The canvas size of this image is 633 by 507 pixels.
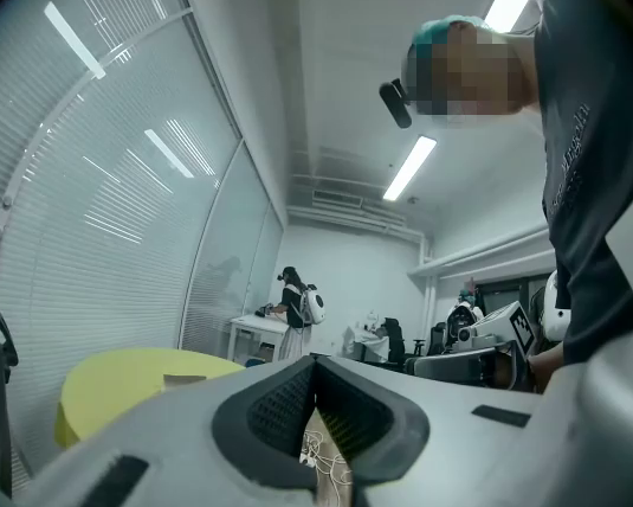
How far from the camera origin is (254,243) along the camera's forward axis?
215.1 cm

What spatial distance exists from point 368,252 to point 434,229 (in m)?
1.44

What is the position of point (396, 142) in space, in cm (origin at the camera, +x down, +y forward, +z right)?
(-149.8, 211.7, 107.4)

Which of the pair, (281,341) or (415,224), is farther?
(415,224)

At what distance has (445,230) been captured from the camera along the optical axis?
288.6 cm

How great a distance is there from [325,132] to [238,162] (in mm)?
1442

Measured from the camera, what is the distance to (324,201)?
3122mm

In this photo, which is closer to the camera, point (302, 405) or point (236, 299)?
point (302, 405)

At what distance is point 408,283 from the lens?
3.27m

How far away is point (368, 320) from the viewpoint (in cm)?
305.5

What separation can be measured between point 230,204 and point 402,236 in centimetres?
304.5

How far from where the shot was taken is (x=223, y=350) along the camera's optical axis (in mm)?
1589

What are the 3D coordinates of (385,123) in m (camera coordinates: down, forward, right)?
(-1.618, 1.912, 0.847)

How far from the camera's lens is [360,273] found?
332.2 cm

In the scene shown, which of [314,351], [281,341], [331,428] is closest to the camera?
[331,428]

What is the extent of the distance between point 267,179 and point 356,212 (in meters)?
1.69

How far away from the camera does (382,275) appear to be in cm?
331.3

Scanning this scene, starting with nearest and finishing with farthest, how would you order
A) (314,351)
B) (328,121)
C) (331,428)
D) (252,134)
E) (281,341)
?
(331,428), (252,134), (281,341), (328,121), (314,351)

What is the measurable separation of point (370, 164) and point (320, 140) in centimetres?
85.0

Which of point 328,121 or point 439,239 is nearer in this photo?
point 328,121

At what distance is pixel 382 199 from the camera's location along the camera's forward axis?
124.92 inches

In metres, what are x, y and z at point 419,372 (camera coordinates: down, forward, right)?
(0.117, 0.143, 0.105)

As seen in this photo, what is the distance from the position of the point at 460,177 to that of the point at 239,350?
13.031 feet
